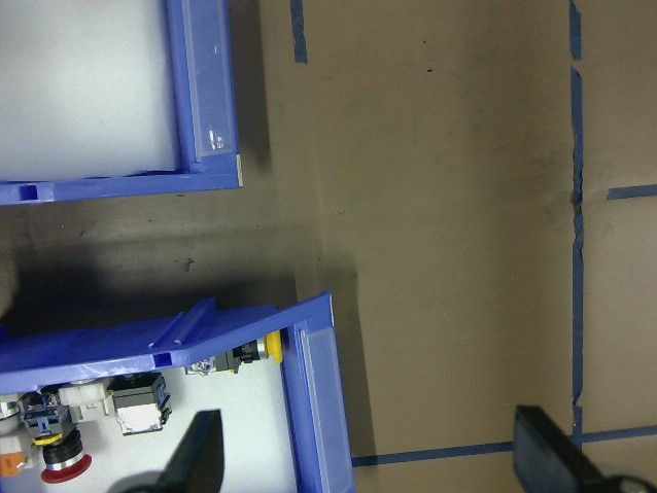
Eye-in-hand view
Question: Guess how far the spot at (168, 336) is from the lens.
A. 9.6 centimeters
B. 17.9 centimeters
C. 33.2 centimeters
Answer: C

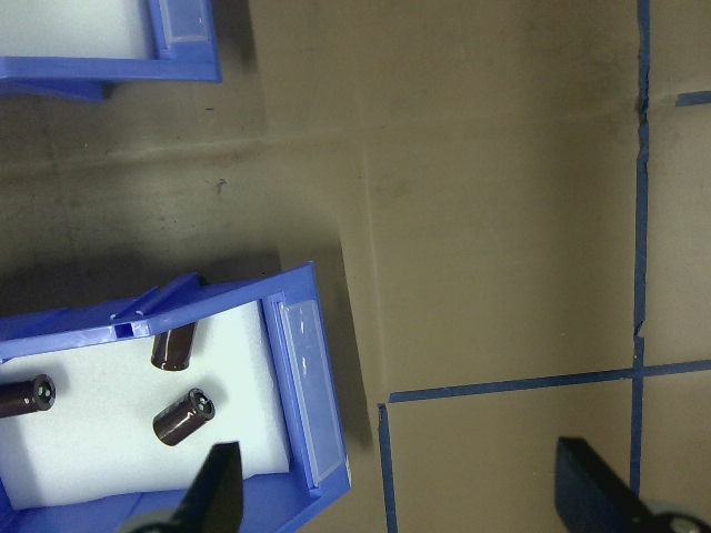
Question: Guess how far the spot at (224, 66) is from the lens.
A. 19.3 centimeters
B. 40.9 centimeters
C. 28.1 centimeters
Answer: B

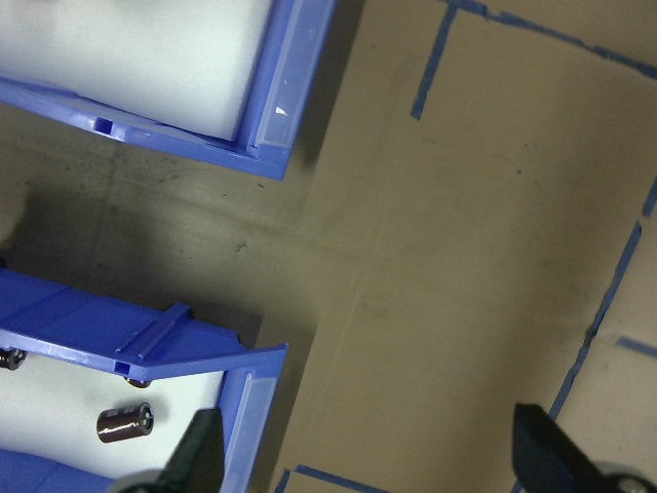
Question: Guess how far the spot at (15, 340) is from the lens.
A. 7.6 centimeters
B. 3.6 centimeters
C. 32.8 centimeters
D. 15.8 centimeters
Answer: C

